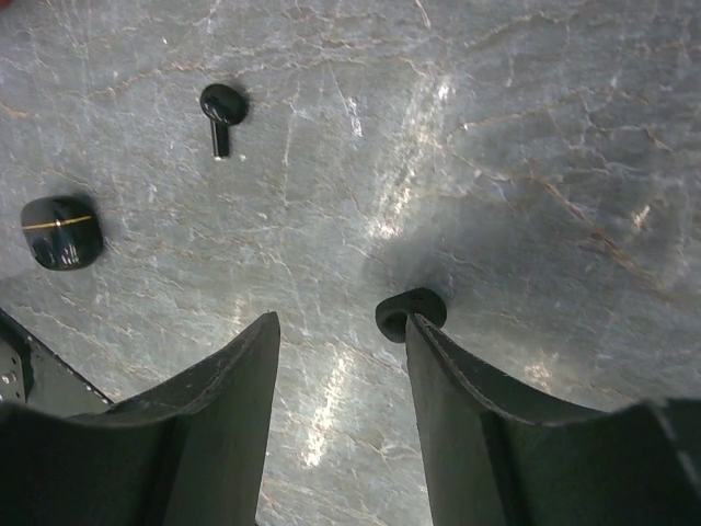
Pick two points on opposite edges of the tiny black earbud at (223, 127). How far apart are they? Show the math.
True size ≈ 3.0 cm
Endpoints: (223, 86), (223, 157)
Size in the image = 157 − 86 = 71 px
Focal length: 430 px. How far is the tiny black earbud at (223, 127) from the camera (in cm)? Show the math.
Distance = focal length × true size ÷ size in the image = 430 × 3.0 ÷ 71 = 18.2 cm
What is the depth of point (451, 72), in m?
0.135
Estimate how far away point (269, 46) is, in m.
0.163
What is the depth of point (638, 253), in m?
0.125
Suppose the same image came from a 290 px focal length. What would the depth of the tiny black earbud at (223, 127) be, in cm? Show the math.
Distance = focal length × true size ÷ size in the image = 290 × 3.0 ÷ 71 = 12.3 cm
